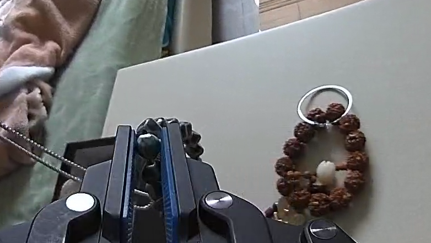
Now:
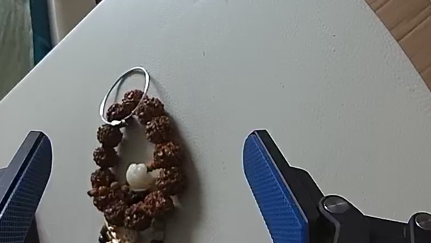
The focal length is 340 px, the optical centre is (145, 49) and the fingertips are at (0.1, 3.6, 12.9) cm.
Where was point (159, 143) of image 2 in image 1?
[356, 151]
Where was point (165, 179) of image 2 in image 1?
[354, 179]
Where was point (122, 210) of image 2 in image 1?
[309, 195]
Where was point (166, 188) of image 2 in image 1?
[352, 187]
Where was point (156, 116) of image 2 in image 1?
[356, 129]
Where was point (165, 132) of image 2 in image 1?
[361, 144]
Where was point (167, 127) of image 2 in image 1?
[363, 140]
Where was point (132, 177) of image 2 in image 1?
[324, 171]
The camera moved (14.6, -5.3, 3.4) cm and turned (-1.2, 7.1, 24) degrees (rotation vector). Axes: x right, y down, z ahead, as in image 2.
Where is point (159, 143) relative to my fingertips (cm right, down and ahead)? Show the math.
Same point in image 1: (356, 151)
Lens distortion: too large to triangulate
Depth by eye ≈ 21.1 cm
Right of the camera ≈ 0.9 cm
Down from the camera ≈ 6.0 cm
Offset = (right, down, depth) - fingertips = (0.9, 6.0, 21.1) - (0.1, 3.6, 12.9) = (0.8, 2.4, 8.2) cm
Between the fingers? no
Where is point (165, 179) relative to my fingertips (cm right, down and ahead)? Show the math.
Same point in image 1: (354, 179)
Lens distortion: too large to triangulate
Depth by eye ≈ 19.6 cm
Right of the camera ≈ 1.2 cm
Down from the camera ≈ 7.9 cm
Offset = (right, down, depth) - fingertips = (1.2, 7.9, 19.6) - (0.1, 3.6, 12.9) = (1.1, 4.3, 6.7) cm
Between the fingers? no
